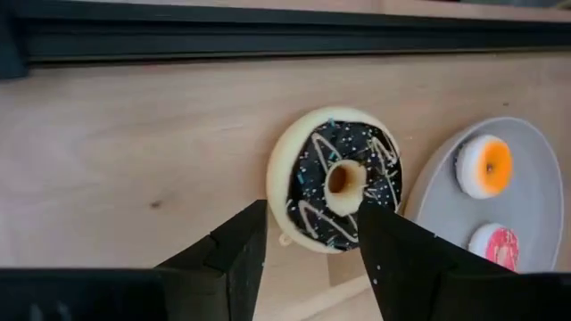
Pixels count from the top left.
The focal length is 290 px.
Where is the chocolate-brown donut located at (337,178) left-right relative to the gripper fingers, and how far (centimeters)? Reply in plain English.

The TCP must translate sideways to align with the chocolate-brown donut located at (337,178), by 1.8 cm right.

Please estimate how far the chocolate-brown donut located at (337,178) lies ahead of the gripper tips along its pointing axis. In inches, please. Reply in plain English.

To be level with the chocolate-brown donut located at (337,178), the gripper must still advance 2.3 in.

